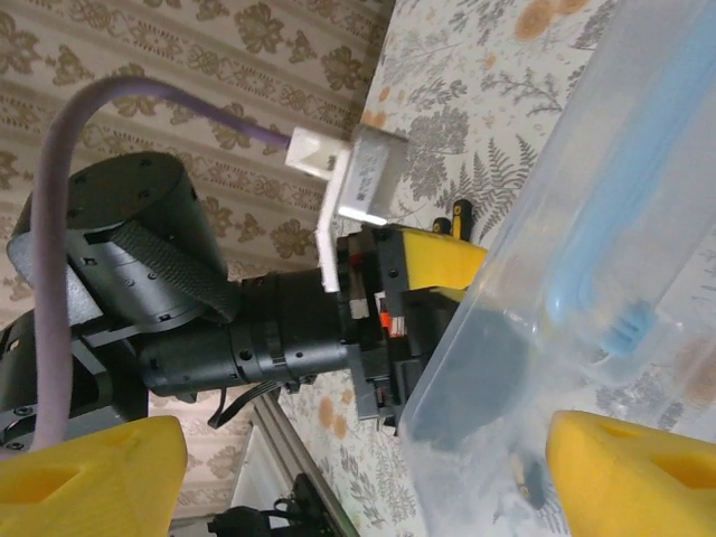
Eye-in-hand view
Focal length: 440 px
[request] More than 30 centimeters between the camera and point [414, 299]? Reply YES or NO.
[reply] NO
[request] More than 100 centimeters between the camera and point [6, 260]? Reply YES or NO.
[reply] NO
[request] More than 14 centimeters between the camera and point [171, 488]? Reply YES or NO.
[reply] NO
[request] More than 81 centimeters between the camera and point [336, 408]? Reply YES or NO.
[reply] NO
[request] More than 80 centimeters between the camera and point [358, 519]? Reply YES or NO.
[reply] NO
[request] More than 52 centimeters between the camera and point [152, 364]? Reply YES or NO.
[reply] NO
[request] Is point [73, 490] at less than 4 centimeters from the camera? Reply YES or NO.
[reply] NO
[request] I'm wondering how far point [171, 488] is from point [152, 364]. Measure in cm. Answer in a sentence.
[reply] It comes to 13.9 centimeters.
